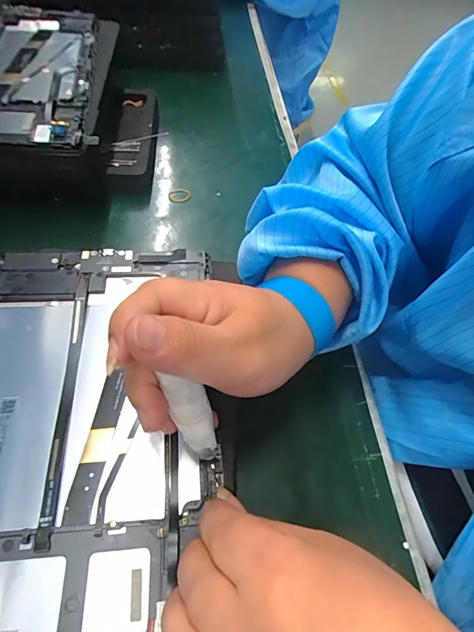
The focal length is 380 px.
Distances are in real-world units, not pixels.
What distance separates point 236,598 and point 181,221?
290mm

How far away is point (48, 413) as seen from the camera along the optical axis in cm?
21.8

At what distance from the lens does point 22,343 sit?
24.2 centimetres

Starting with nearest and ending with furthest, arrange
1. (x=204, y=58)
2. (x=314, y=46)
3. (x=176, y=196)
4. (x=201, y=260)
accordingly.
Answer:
1. (x=201, y=260)
2. (x=176, y=196)
3. (x=204, y=58)
4. (x=314, y=46)

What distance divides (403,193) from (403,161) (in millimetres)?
18

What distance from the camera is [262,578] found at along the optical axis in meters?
0.132

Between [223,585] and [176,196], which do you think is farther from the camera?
[176,196]

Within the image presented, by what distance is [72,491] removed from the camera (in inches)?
7.70

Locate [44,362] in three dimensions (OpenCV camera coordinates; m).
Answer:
(-0.118, 0.028, 0.236)

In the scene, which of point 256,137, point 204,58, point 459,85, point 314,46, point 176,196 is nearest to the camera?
point 459,85

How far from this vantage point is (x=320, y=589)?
4.98 inches

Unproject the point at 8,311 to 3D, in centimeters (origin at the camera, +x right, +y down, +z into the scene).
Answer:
(-15.0, -0.3, 25.2)

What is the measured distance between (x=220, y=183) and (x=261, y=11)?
0.507m

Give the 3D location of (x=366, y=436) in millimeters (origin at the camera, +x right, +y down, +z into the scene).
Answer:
(84, 78, 247)

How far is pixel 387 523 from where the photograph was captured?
8.63 inches

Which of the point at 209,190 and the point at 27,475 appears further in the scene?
the point at 209,190

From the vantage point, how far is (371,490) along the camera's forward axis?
0.750 feet

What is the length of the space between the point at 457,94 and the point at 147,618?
29.0 centimetres

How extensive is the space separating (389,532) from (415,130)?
23.0cm

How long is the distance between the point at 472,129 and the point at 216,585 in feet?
0.744

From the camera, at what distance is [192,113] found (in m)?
0.462

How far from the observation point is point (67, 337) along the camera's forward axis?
0.245 m

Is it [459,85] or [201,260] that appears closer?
[459,85]
